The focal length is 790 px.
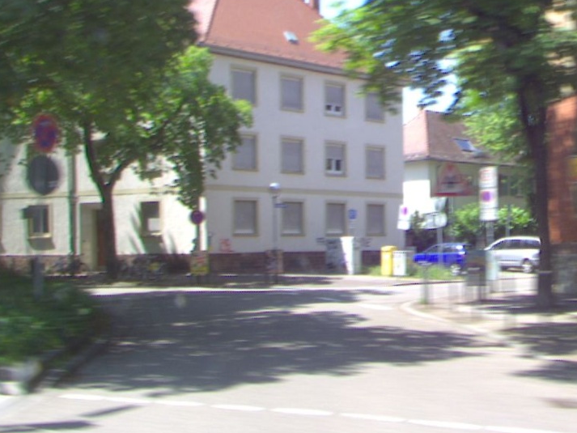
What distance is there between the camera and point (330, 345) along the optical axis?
1214 cm

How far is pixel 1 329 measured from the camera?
1078 centimetres

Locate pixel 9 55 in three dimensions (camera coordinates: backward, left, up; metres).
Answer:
(-13.07, 4.14, 2.33)

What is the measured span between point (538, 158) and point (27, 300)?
10.1m

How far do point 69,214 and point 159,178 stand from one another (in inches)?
226

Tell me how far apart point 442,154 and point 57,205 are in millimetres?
24266

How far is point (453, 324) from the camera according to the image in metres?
14.5

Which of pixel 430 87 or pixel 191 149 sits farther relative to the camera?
pixel 191 149

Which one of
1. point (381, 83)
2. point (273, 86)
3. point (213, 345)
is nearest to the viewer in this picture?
point (213, 345)

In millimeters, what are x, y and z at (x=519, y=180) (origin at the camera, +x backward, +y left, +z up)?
(-46444, -13911, 2093)

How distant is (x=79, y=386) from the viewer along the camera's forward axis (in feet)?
31.9

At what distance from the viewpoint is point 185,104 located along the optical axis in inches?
1251

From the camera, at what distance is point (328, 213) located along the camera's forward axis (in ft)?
138

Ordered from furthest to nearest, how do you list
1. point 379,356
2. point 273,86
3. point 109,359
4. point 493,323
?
point 273,86
point 493,323
point 109,359
point 379,356

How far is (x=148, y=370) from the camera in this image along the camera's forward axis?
10.7 m

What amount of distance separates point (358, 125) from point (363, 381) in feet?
114

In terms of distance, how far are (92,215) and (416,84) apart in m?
25.9

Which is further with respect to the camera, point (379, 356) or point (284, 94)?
point (284, 94)

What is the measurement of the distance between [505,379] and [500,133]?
38.2 metres

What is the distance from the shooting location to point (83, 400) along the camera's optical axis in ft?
28.4

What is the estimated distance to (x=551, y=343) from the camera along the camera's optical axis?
11121 mm

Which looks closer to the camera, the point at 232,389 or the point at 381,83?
the point at 232,389

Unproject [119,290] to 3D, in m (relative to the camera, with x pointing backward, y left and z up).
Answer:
(-28.98, 5.73, -2.48)
